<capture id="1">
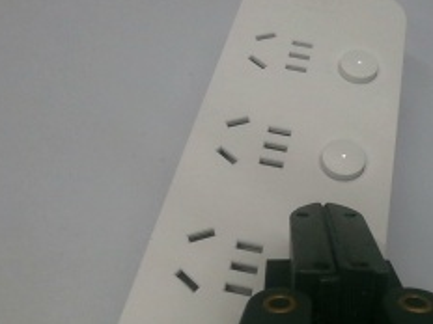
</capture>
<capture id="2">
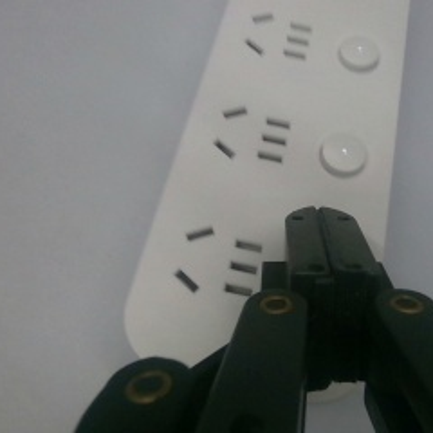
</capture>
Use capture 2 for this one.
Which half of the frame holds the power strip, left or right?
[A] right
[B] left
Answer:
A
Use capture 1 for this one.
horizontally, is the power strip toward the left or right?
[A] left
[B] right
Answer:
B
